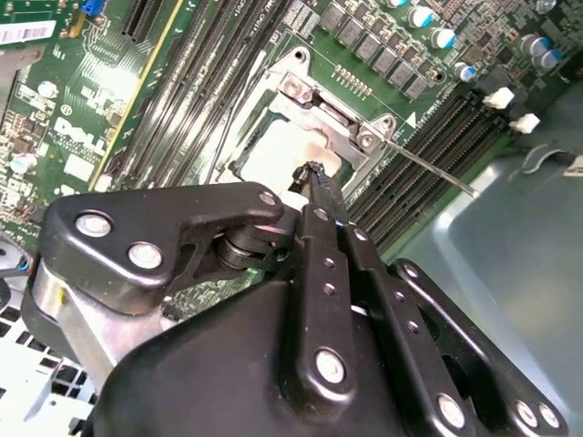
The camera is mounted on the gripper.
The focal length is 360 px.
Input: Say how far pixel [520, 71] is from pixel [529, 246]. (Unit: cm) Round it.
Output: 9 cm
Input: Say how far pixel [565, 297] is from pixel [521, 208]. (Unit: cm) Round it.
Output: 5 cm
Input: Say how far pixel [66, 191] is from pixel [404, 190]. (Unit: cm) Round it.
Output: 20 cm
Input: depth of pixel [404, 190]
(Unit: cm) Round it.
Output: 21 cm
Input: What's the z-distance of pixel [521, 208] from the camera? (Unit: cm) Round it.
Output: 18 cm
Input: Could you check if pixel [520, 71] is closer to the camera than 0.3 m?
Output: Yes
